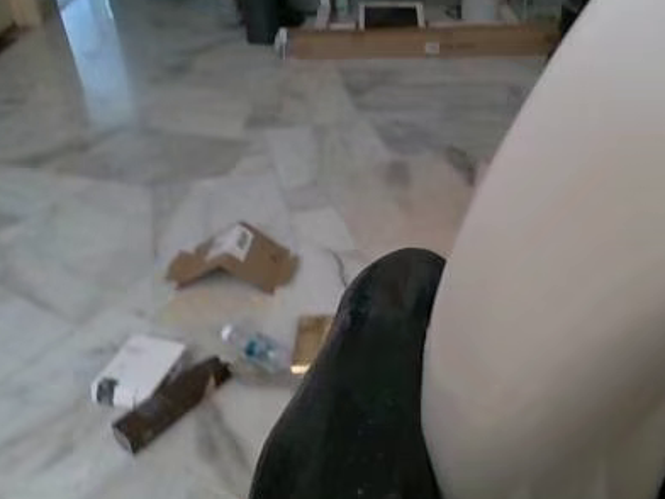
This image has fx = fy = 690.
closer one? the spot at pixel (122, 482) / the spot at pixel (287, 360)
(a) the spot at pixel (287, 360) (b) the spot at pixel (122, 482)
b

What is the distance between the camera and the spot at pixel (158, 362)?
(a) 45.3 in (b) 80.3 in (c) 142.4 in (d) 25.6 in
a

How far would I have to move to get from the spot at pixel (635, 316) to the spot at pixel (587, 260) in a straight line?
0.3 in

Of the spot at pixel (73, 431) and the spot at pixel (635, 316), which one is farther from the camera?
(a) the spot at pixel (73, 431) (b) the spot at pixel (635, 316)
a

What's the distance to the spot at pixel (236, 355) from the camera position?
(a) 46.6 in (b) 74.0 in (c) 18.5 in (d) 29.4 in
a

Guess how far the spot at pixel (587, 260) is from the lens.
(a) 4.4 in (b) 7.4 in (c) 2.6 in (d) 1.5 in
c

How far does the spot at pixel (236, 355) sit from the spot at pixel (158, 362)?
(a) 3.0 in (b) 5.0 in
b

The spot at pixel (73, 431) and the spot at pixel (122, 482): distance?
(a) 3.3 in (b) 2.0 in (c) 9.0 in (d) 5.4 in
d

